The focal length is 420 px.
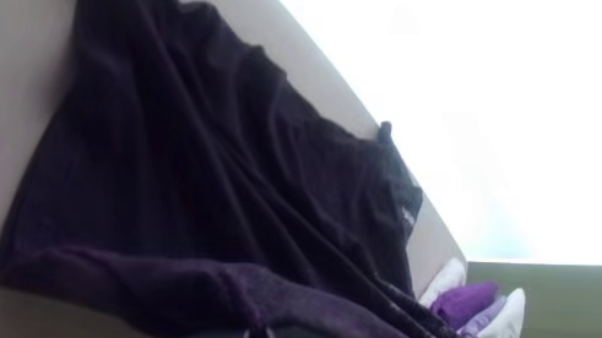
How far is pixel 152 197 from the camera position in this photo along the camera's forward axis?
0.290 m

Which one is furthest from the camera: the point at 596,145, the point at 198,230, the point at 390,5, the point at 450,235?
the point at 450,235

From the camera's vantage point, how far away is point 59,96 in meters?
0.249

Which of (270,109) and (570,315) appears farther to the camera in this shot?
(570,315)

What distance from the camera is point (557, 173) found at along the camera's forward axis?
31.51 inches

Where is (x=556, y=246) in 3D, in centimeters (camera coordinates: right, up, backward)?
(74.7, -20.1, -105.4)

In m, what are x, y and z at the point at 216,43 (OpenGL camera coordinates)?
(-0.071, 0.111, -0.353)

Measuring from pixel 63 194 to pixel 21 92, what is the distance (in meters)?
0.074

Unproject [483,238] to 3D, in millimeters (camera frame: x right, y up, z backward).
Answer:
(533, -187, -1135)

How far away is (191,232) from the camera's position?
0.311 metres

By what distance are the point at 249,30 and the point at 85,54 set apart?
0.612 ft

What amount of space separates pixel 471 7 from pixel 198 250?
498 millimetres

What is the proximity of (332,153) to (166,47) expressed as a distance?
0.800 feet

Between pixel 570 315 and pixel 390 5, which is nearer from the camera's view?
pixel 390 5

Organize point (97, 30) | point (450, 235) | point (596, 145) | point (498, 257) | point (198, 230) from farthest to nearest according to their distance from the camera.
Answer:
point (498, 257) > point (450, 235) > point (596, 145) > point (198, 230) > point (97, 30)

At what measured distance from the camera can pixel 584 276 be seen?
3.677 ft

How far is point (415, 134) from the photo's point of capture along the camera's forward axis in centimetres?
77.8

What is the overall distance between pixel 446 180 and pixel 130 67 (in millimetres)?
805

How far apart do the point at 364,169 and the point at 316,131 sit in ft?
0.337

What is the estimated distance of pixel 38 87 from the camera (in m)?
0.236

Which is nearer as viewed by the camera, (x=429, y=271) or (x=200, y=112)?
(x=200, y=112)

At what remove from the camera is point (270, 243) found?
0.347 m

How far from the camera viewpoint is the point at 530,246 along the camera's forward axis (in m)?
1.107
